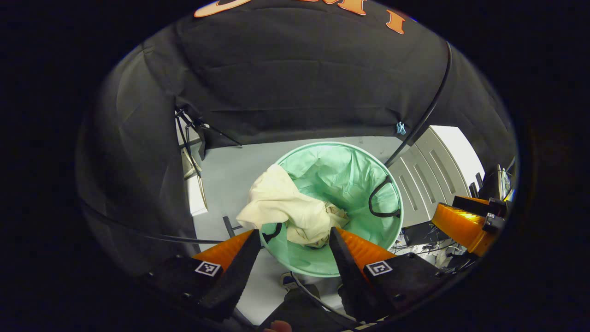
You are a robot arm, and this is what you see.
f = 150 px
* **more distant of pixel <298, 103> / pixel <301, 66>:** pixel <298, 103>
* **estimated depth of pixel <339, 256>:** 10.4 centimeters
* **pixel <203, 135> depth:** 80.6 centimeters
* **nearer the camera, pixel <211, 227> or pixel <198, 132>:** pixel <211, 227>
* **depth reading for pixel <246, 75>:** 54.2 centimeters
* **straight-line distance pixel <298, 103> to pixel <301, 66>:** 24.4 centimeters
